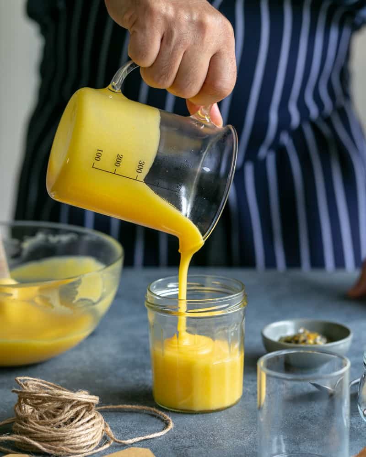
Of the small ceramic dish and the glass jar at column 201, row 343, the camera is farther from the small ceramic dish.
From the lens, the glass measuring jug is about 74.2 cm away.
The jar rim at column 197, row 282 lies at roughly 83.6 cm from the camera.
The distance between the lens and pixel column 131, row 141 is 73.8 cm.
